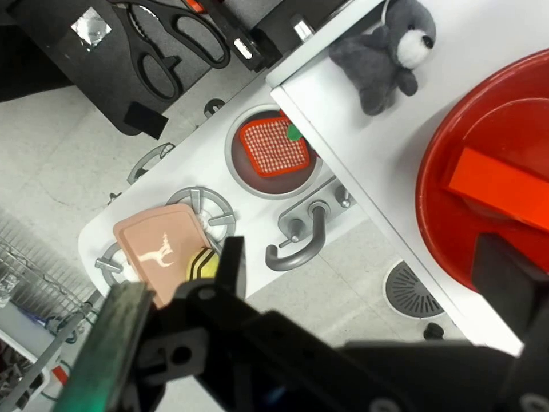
**Question:** I need to know: is the point at <206, 79> over 300 centimetres from the camera? True or false?
**Answer:** False.

**Question:** So how far away from us is the point at <507, 233> in this picture? Round it. Say it as you would aloud.
**Answer:** Thirty centimetres.

**Question:** How far does the camera sit from the point at <128, 243>? Round it. Say it as you would aloud.
**Answer:** Seventy-seven centimetres.

